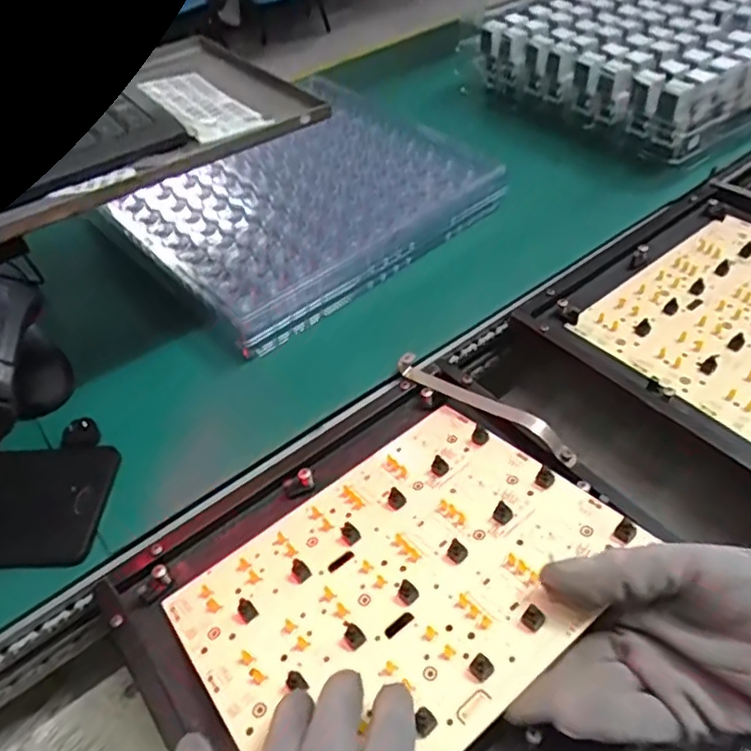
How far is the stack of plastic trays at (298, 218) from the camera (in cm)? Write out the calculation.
Edge pixels: (94, 221), (505, 169)
Real size ~ 37.2 cm
Size in the image = sqrt((505 - 94)**2 + (221 - 169)**2) = 414 px
Focal length ~ 630 px
Distance = focal length * real size / size in the image = 630 * 37.2 / 414 = 56.6 cm
